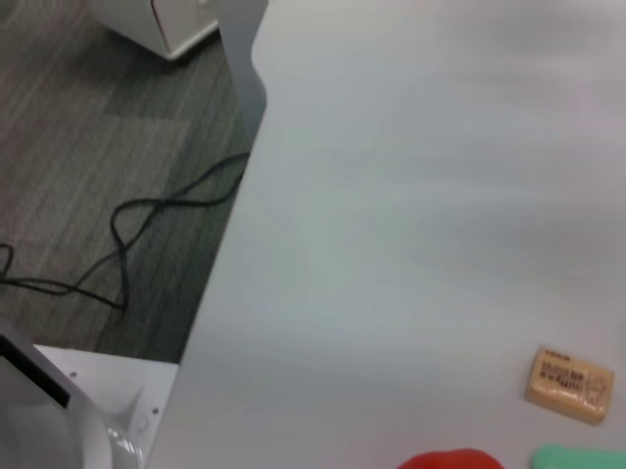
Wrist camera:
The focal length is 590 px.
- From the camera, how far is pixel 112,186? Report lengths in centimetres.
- 146.5 centimetres
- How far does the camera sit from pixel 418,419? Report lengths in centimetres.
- 26.0 centimetres
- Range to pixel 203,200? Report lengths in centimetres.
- 140.9 centimetres
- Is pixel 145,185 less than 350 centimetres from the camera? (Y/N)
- Y
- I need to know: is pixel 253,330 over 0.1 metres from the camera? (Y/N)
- Y
